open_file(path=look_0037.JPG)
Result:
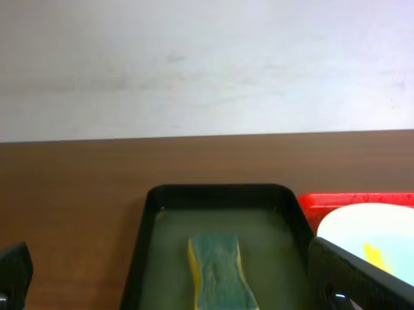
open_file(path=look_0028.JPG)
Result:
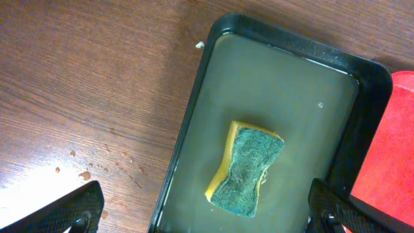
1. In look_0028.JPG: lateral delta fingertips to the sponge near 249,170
44 mm right
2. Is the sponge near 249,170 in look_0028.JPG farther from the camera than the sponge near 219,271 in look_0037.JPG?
no
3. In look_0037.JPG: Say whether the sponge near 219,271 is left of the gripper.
no
